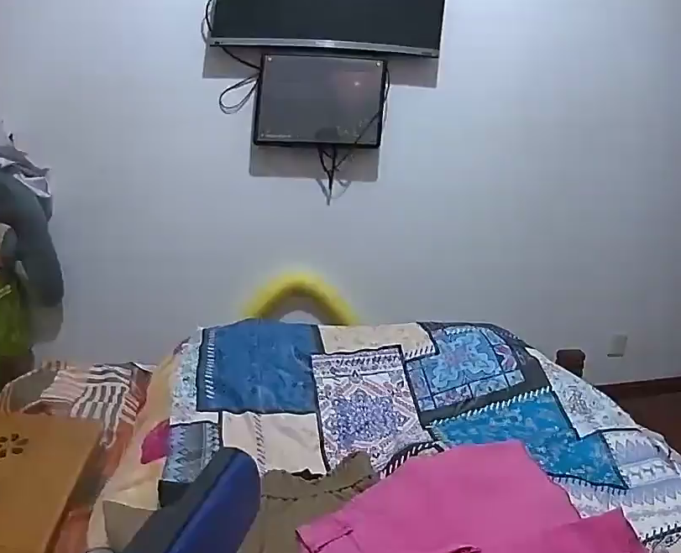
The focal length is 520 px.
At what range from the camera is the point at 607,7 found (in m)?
1.583

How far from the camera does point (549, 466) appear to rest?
589mm

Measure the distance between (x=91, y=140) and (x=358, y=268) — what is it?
103.8 cm

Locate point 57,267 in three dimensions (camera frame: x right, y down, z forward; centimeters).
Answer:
(-98.7, -4.4, 158.5)

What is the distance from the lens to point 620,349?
6.277 ft

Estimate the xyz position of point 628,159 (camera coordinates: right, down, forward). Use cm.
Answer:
(108.1, -47.1, 172.7)

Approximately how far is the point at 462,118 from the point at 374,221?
1.497 ft

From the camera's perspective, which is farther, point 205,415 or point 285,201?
point 285,201

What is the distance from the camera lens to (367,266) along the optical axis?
68.58 inches

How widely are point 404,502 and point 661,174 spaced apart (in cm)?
185.2

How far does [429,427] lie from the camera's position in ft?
2.645

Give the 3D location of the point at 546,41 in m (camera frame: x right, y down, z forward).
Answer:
(0.686, -0.860, 1.607)

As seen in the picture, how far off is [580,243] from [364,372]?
4.108 feet

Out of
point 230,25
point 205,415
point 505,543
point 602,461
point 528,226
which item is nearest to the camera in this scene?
point 505,543

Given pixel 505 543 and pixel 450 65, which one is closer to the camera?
pixel 505 543

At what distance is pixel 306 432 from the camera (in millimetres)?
805

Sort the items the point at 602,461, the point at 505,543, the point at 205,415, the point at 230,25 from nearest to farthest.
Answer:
the point at 505,543 < the point at 602,461 < the point at 205,415 < the point at 230,25

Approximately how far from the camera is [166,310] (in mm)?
1716

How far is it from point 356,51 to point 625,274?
1341 mm

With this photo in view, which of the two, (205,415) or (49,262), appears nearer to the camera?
(205,415)

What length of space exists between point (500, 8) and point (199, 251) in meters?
1.311

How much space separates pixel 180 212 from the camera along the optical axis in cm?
165.6

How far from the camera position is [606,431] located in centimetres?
68.5
